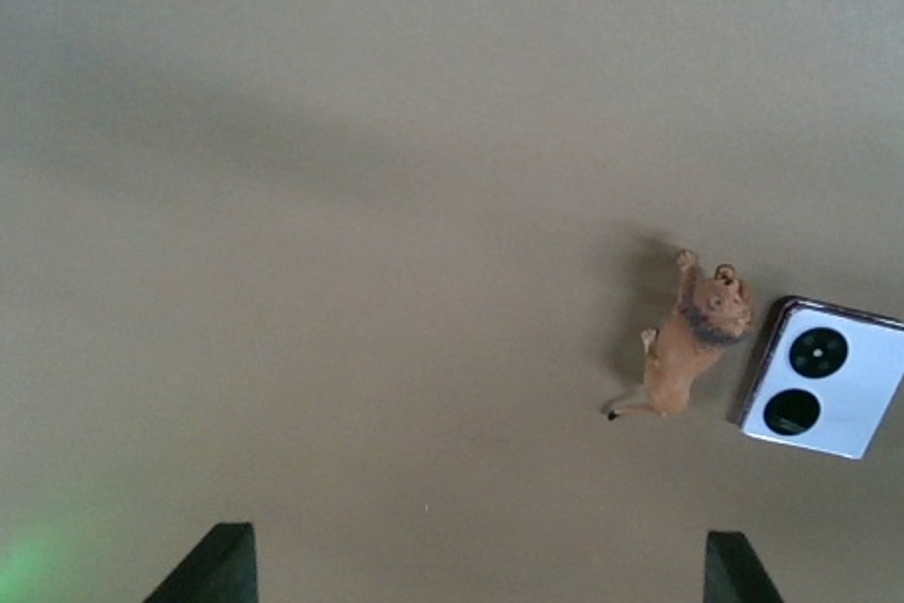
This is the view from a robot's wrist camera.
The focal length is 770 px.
- The phone left or right of gripper?
= right
- Pretend the robot grabs the phone and brings it to the lion statue. Does the gripper carry it left or right in the frame?
= left
